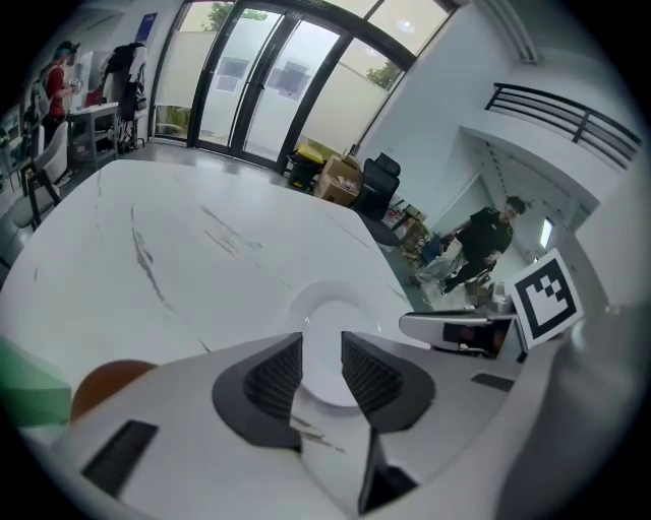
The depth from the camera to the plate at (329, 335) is 6.6 in.
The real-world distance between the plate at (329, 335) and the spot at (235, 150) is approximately 113.2 in.
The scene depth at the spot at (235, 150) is 75.7 in.
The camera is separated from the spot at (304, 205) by 13.6 in.
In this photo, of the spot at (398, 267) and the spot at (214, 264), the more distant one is the spot at (398, 267).
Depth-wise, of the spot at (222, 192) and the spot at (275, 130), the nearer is the spot at (222, 192).
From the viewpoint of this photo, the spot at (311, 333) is 6.3 in away.
